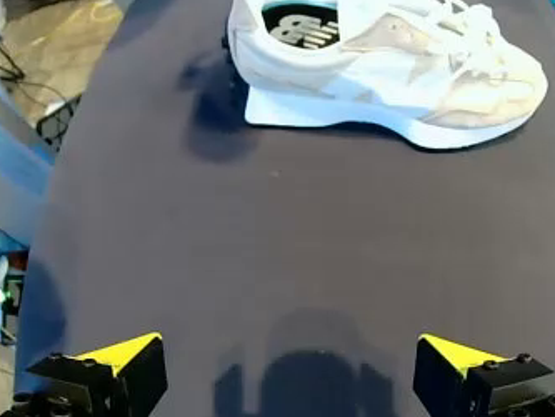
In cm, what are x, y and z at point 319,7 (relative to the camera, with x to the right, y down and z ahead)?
(3.2, -16.1, 24.7)

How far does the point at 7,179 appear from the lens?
512 mm

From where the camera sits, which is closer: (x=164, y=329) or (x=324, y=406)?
(x=324, y=406)

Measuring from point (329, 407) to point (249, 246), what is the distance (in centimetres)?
13.6

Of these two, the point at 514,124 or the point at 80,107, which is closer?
the point at 514,124

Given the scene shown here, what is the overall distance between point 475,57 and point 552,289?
200 mm

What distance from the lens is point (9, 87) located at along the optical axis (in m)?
1.629

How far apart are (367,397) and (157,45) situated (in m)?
0.419

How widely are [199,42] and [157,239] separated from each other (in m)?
0.231

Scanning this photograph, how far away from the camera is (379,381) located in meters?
0.220

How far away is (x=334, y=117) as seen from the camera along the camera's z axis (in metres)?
0.281

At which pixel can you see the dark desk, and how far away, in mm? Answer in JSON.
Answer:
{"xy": [400, 236], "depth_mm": 256}

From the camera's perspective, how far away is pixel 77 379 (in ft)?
0.221

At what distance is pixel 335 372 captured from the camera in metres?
0.226

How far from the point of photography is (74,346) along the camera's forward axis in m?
0.253

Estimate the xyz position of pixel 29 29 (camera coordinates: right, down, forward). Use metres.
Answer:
(-1.871, -1.339, 1.876)

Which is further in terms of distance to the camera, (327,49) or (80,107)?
(80,107)

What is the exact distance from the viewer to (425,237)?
0.830 feet
